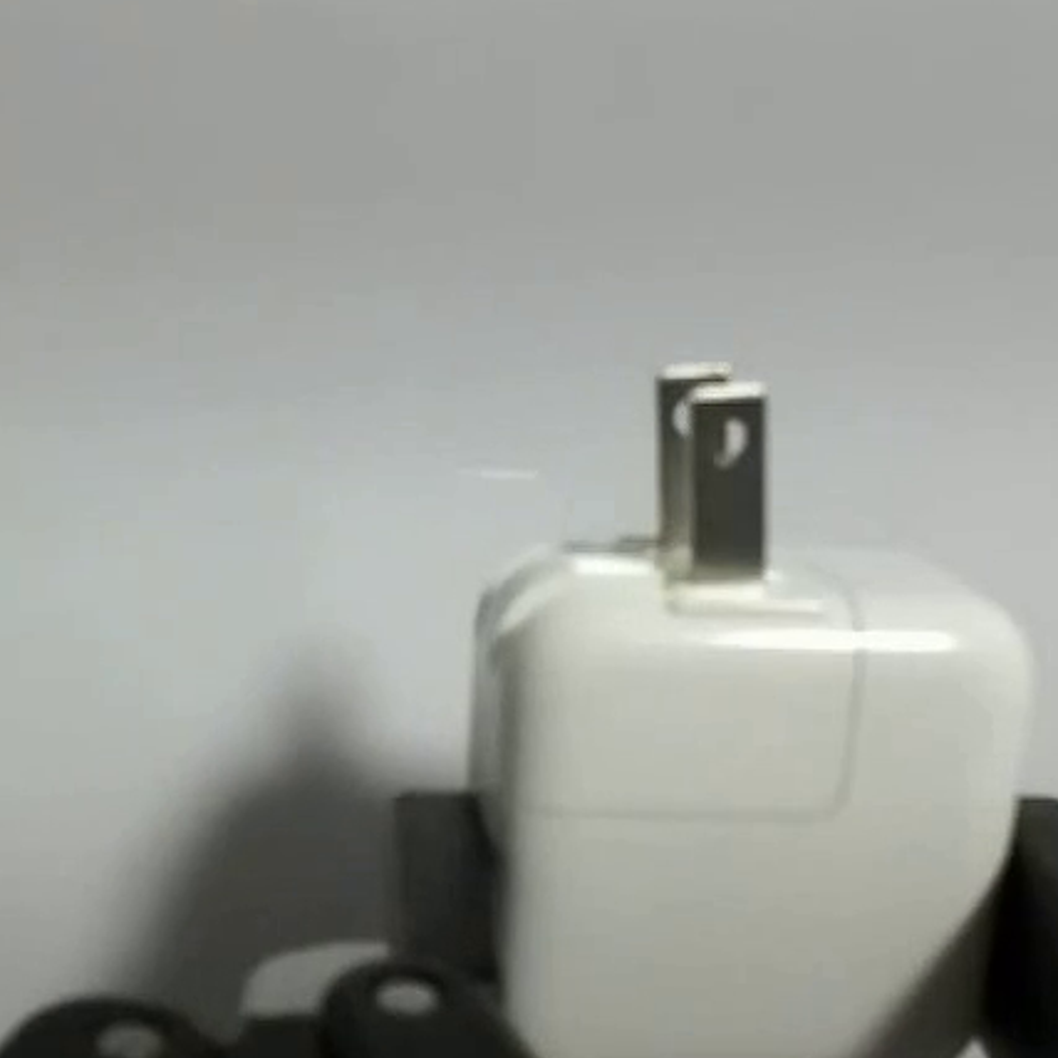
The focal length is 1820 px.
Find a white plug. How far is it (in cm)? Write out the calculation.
Pixel: (751, 714)
Edges: (472, 723), (1027, 723)
Size in the image = 1027 − 472 = 555 px
Real size ≈ 4.6 cm
Depth = focal length × real size ÷ size in the image = 1820 × 4.6 ÷ 555 = 15.1 cm
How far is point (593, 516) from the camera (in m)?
0.242
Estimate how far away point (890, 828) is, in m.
0.150
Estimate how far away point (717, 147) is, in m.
0.236
